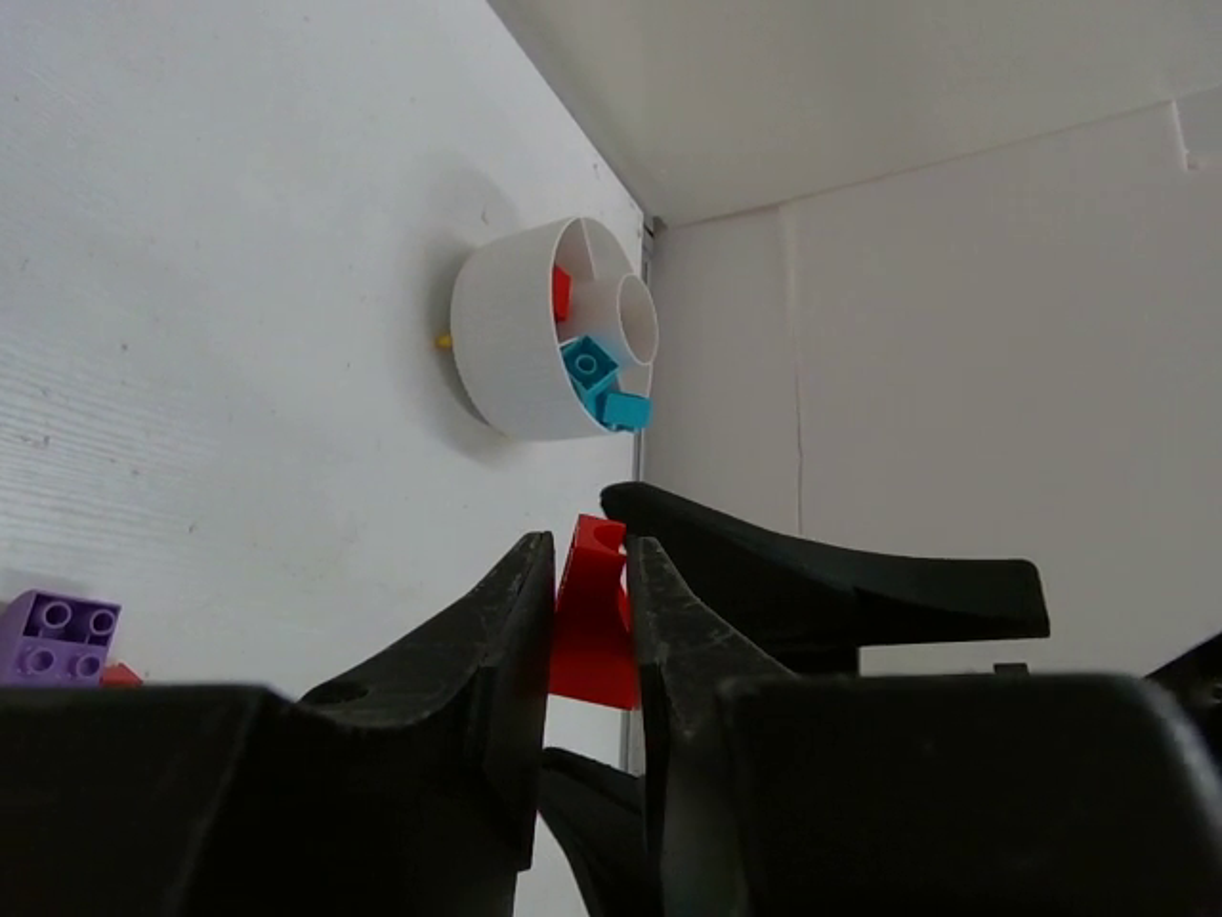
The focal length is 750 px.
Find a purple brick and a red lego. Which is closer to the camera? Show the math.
Purple brick: at (58, 639), depth ~ 26.7 cm
Red lego: at (592, 635), depth ~ 14.0 cm
Comparison: 14.0 < 26.7
Closer to the camera: red lego
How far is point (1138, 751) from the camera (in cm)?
3.2
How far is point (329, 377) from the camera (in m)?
0.41
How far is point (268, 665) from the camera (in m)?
0.36
